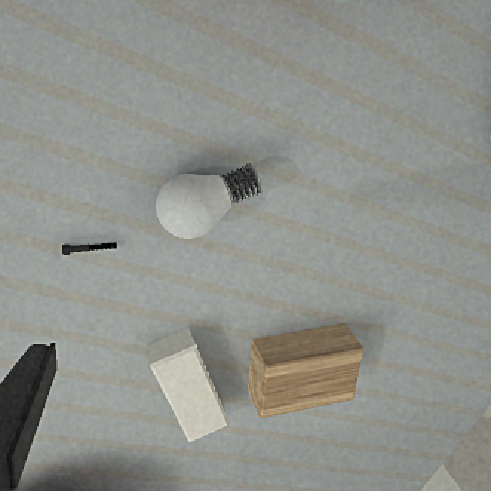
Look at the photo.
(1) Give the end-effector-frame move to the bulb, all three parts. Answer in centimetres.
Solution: 1.3 cm to the left / 0.8 cm up / 9.1 cm forward
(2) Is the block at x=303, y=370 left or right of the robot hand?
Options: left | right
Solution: right
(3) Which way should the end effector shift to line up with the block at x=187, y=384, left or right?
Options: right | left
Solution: left
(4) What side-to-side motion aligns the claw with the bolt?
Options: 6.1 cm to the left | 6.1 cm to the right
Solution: 6.1 cm to the left
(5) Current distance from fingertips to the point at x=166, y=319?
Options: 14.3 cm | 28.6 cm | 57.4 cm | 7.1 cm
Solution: 14.3 cm
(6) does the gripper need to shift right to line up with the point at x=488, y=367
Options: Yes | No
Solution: Yes
